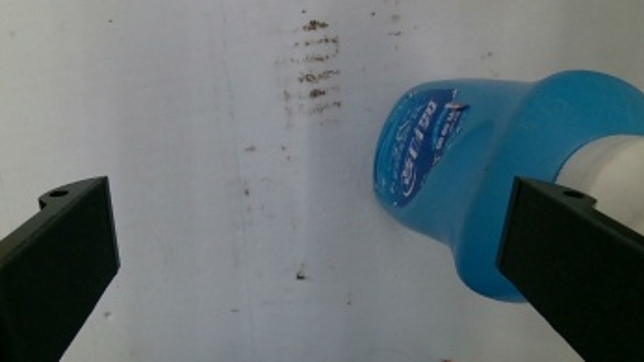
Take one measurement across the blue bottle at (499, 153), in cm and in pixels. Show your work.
Physical span ≈ 8.9 cm
Edge pixels: (429, 237), (571, 70)
Span in pixels = √((571 − 429)² + (237 − 70)²) = 219 px
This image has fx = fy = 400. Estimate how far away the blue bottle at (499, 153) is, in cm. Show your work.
Depth = focal length × physical span / span in pixels = 400 × 8.9 / 219 = 16.3 cm
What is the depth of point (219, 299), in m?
0.311
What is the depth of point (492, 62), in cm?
27.4
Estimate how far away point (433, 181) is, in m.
0.181
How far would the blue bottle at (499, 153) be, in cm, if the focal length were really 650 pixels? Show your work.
Depth = focal length × physical span / span in pixels = 650 × 8.9 / 219 = 26.4 cm
